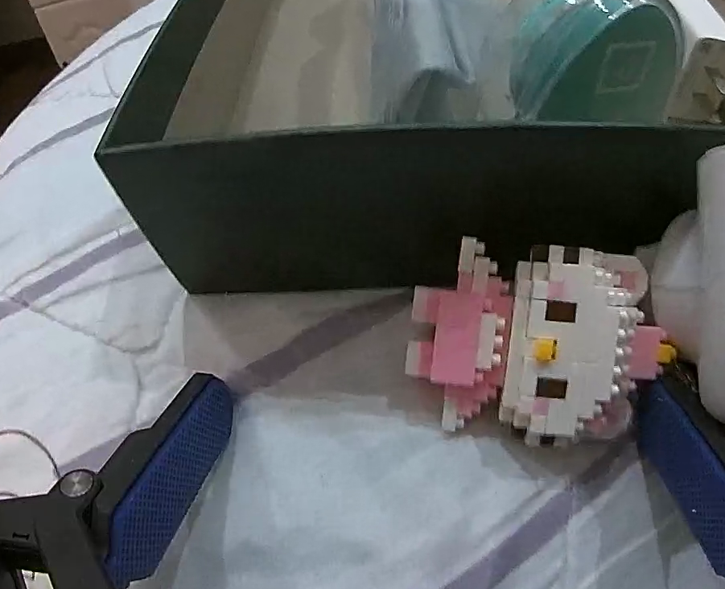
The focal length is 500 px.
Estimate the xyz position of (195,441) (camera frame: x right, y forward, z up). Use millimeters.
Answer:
(-36, 98, -32)

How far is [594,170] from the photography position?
0.09 m

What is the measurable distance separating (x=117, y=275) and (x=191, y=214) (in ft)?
0.17

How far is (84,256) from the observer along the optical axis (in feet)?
0.46

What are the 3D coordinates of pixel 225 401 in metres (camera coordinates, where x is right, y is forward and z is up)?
(-0.032, 0.112, -0.025)

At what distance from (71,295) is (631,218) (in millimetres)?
156

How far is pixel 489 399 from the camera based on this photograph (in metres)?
0.11

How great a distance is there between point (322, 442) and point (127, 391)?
54 mm

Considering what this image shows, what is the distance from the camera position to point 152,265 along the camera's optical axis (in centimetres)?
13.8

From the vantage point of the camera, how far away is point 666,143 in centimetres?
7.9

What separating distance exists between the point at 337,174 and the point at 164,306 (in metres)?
0.07

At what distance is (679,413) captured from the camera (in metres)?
0.08

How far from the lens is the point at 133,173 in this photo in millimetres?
91

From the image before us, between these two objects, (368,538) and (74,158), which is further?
(74,158)

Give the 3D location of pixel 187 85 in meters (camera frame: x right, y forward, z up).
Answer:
(-0.052, 0.127, 0.058)

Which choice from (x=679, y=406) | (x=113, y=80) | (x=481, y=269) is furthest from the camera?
(x=113, y=80)

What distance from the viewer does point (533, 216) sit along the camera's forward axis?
0.10 meters

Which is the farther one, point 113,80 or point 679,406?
point 113,80

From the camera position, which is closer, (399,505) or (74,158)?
(399,505)

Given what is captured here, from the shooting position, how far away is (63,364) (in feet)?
0.40

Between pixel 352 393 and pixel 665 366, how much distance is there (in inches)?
2.86

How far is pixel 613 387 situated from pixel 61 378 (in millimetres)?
140

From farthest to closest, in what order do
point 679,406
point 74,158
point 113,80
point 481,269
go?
point 113,80, point 74,158, point 481,269, point 679,406
